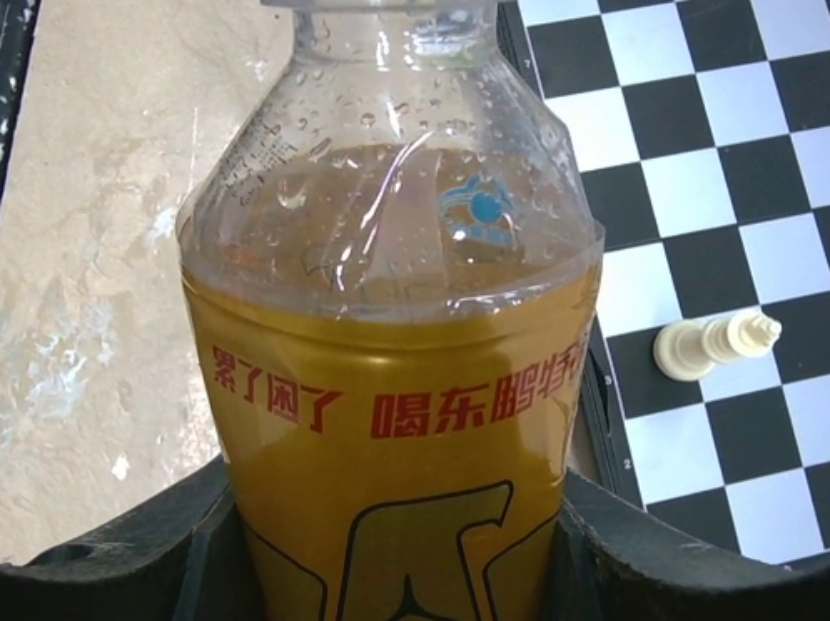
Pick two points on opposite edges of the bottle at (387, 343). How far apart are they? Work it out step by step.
Physical size ≈ 4.7 cm
Edges: (197, 343), (585, 343)
Size in the image = 585 − 197 = 388 px
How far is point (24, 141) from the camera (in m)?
0.29
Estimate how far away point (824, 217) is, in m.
0.29
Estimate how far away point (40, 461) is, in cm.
27.7
